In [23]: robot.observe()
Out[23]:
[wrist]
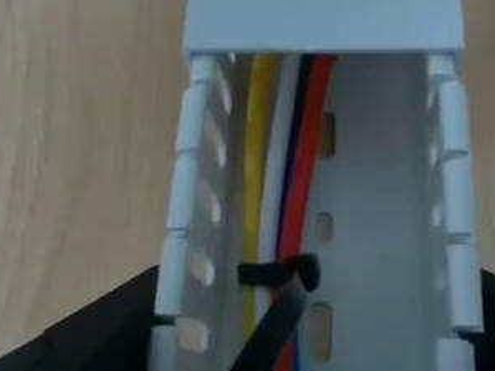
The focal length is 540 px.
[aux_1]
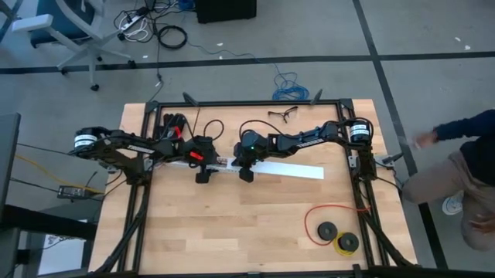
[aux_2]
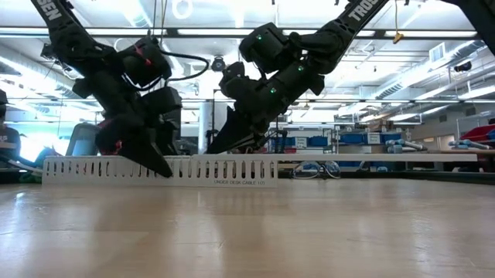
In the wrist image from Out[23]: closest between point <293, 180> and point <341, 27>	Point <341, 27>
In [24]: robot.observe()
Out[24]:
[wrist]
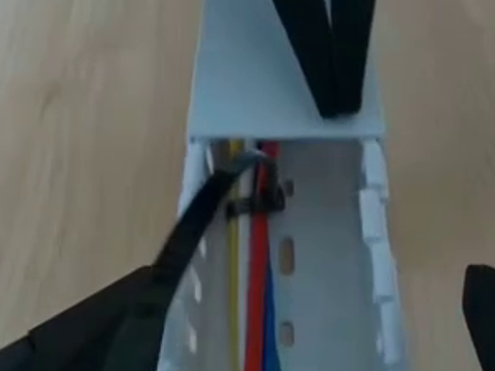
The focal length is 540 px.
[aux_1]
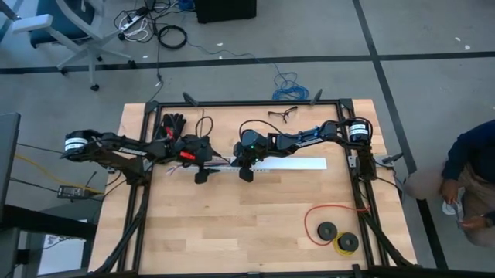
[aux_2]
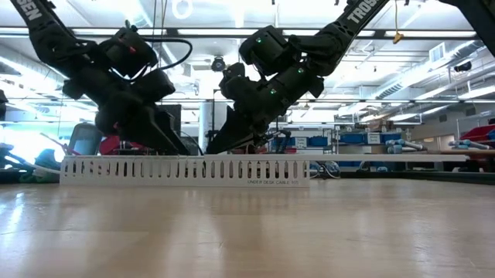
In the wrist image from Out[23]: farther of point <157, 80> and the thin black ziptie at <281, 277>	Point <157, 80>
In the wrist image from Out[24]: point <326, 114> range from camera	128 millimetres
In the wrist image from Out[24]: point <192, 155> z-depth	131 millimetres
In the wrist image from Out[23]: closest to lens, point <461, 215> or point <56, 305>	Point <461, 215>
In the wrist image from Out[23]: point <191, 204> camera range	90 millimetres
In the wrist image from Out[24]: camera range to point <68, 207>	182 millimetres
